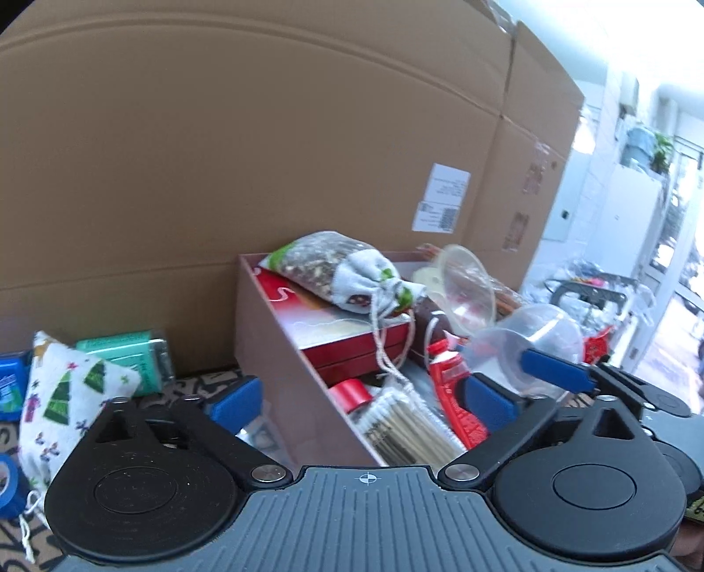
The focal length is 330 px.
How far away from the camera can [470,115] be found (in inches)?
14.08

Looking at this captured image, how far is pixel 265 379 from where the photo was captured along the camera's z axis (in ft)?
0.842

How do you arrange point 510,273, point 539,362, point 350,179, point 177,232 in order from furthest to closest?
point 510,273 → point 350,179 → point 177,232 → point 539,362

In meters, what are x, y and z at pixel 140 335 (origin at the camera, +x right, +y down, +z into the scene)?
(-0.208, 0.033, 0.252)

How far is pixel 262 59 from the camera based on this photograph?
208 millimetres

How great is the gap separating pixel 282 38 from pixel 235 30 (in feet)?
0.137

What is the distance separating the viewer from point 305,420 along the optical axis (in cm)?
19.7

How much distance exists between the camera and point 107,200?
0.649ft

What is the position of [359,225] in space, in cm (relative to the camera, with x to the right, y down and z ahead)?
(-0.6, -8.2, 35.9)

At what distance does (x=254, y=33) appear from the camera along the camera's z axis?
0.625ft

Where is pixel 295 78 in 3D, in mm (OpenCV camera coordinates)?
(-59, -190, 232)

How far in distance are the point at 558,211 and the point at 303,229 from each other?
2.399ft

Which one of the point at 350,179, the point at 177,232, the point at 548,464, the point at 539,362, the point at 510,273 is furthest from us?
the point at 510,273

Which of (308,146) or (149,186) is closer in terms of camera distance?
(149,186)

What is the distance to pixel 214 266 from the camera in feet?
0.944

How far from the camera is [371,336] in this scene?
0.237 metres

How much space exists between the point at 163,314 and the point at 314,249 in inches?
6.52

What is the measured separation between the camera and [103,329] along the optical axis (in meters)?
0.243

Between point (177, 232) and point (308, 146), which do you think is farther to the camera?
point (308, 146)

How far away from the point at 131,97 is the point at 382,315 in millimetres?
259

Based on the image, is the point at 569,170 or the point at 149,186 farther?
the point at 569,170

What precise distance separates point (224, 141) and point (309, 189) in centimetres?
9.7

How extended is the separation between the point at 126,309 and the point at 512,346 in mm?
337
